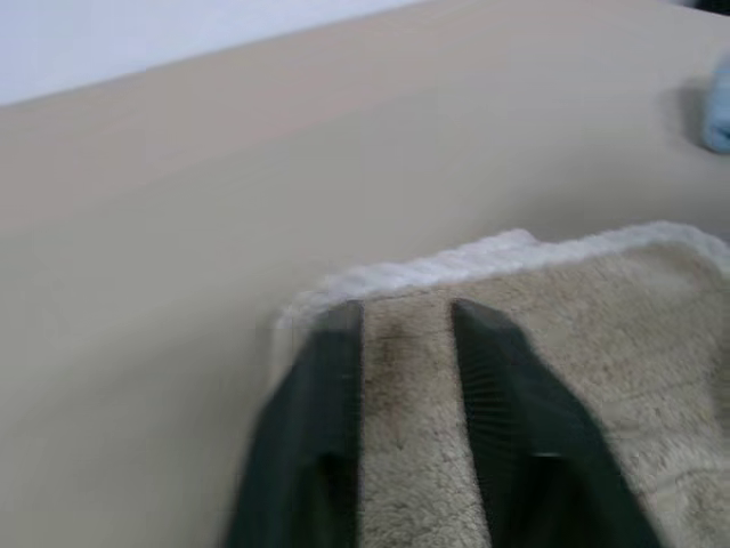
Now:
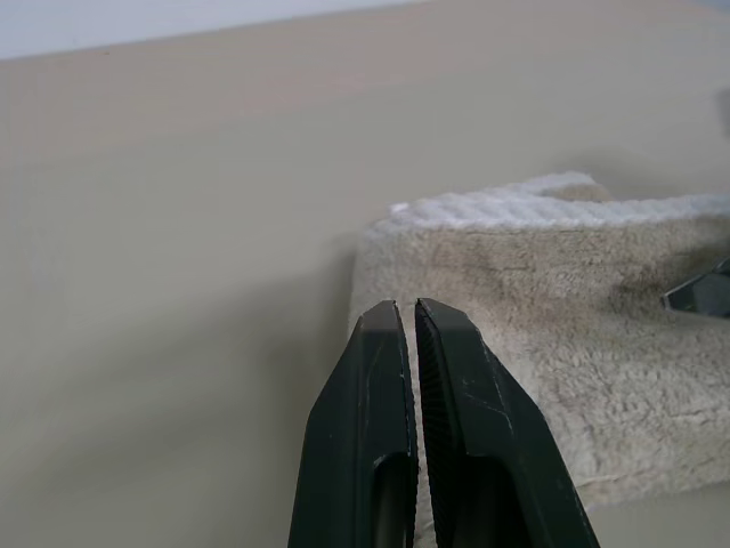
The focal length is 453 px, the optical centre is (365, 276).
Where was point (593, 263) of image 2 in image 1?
hidden
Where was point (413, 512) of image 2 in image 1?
on the gripper
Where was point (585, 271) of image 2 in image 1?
hidden
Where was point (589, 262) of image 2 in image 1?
hidden
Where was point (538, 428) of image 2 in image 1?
on the gripper
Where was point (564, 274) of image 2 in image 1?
hidden
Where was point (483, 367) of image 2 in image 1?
on the gripper
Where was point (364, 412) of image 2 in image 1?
on the gripper
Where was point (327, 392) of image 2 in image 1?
on the gripper
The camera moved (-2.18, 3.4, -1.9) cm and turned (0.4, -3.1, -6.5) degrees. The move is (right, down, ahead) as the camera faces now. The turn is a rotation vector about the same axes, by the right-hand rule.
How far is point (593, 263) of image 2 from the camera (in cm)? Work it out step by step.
Same point in image 1: hidden, so can't triangulate
Estimated depth ~ 15.0 cm
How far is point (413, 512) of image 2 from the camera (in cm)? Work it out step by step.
Same point in image 1: it moves with the camera, so can't triangulate
Estimated depth ~ 6.6 cm
